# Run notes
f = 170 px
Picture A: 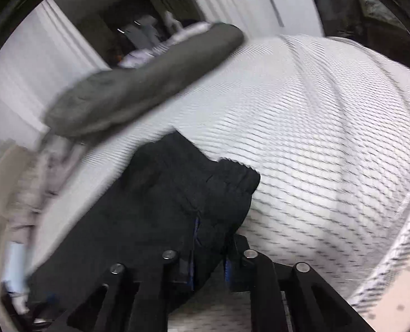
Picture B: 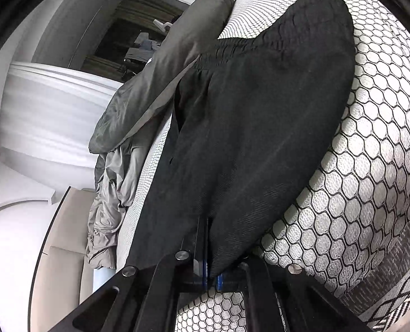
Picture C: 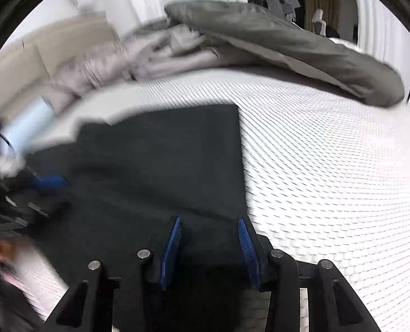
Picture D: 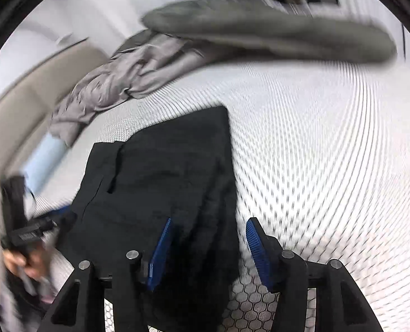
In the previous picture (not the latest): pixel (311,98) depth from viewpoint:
309 mm
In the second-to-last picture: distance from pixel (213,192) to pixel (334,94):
433 mm
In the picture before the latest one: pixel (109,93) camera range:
584 mm
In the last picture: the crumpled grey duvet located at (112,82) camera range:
598 mm
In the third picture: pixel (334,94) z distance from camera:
324 mm
